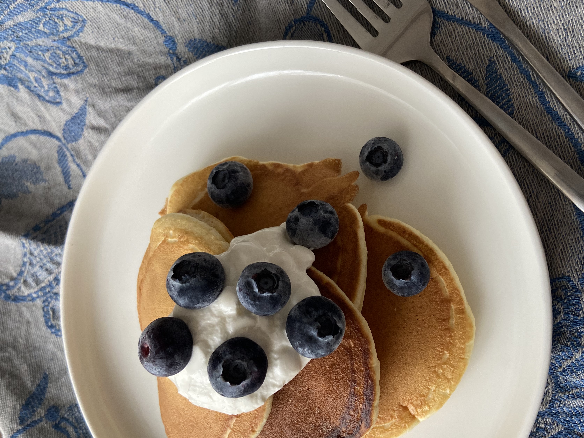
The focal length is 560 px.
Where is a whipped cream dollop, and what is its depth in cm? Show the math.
Position in the image: (246, 322)
Edges: (210, 408), (284, 224)
Apparent span = √((284 - 210)² + (408 - 224)²) = 198 px
Actual span ≈ 6.0 cm
Depth = focal length · actual span / apparent span = 560 · 6.0 / 198 = 17.0 cm
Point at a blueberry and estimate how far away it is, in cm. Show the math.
Position in the image: (315, 327)
Edges: (307, 357), (324, 296)
Apparent span = √((324 - 307)² + (357 - 296)²) = 63 px
Actual span ≈ 1.8 cm
Depth = focal length · actual span / apparent span = 560 · 1.8 / 63 = 16.0 cm
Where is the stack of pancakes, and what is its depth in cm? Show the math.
Position in the image: (359, 362)
Edges: (188, 176), (407, 429)
Apparent span = √((407 - 188)² + (429 - 176)²) = 335 px
Actual span ≈ 11.4 cm
Depth = focal length · actual span / apparent span = 560 · 11.4 / 335 = 19.1 cm
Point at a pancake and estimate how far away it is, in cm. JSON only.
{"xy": [154, 305], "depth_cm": 19.5}
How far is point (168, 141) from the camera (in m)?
0.221
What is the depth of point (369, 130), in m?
0.206
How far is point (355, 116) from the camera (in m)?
0.208
